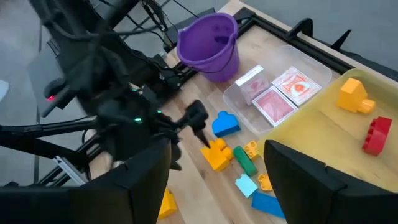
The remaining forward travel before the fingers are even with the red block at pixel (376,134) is 22.0 cm.
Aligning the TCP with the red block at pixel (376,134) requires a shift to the right.
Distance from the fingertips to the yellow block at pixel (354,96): 39.4 cm.
